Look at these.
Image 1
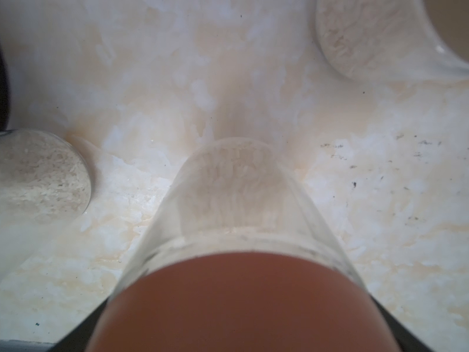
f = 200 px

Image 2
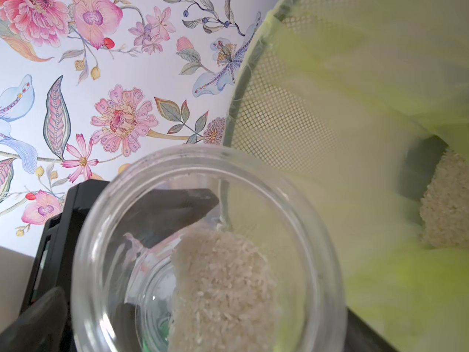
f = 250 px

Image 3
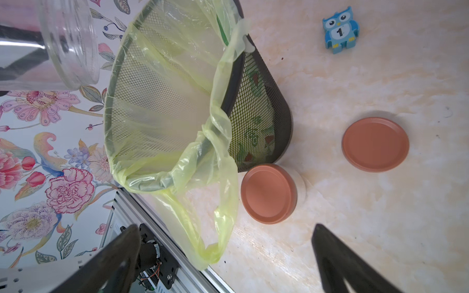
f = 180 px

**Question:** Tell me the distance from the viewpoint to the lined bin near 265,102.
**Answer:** 231 mm.

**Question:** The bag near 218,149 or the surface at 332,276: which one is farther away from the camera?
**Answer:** The bag near 218,149.

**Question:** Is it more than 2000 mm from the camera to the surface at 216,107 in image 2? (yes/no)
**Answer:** No.

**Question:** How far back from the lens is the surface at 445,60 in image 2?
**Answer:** 196 mm.

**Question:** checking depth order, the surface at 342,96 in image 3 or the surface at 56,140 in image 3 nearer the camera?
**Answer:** The surface at 342,96 in image 3.

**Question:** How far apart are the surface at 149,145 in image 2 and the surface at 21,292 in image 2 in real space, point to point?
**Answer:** 508 mm.

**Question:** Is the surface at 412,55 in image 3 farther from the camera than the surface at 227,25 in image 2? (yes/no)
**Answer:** No.

